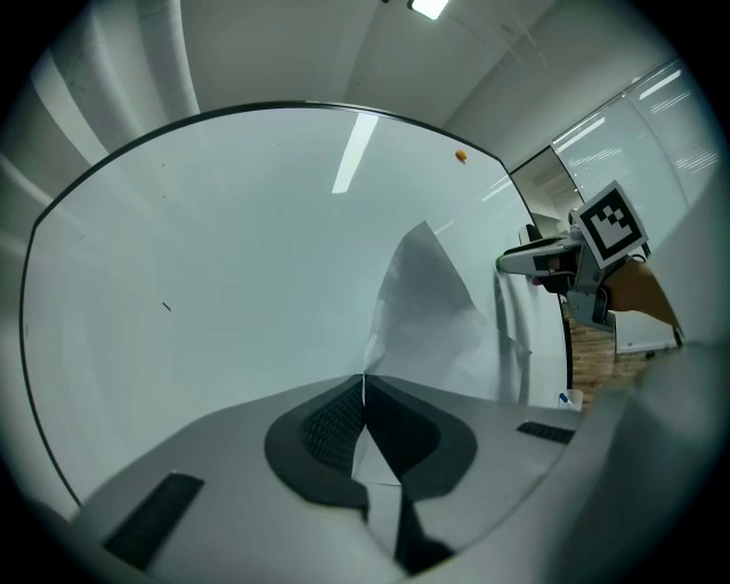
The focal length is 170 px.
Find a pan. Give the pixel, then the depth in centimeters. can't see any pan
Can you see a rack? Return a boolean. false
Tell me how far into the scene the point at (357, 378) sits, measured from the camera. Report lengths in centimeters. 10.1
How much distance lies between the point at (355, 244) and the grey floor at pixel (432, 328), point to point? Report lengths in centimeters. no grey floor in this image
If you measured straight from the whiteboard at pixel (207, 264) to the point at (317, 222) with a ruler, what would you get? Report lengths in centimeters. 9.8
